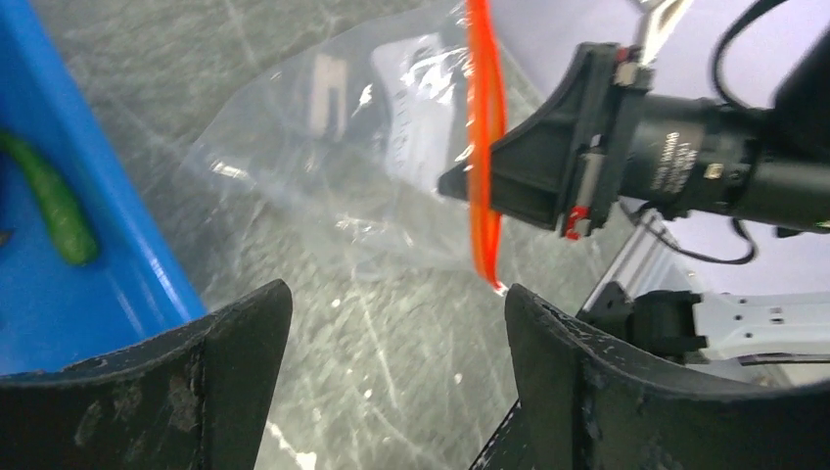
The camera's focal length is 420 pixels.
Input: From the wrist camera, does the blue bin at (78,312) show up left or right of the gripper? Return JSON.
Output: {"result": "left"}
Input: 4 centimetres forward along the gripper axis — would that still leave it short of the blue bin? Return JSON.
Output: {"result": true}
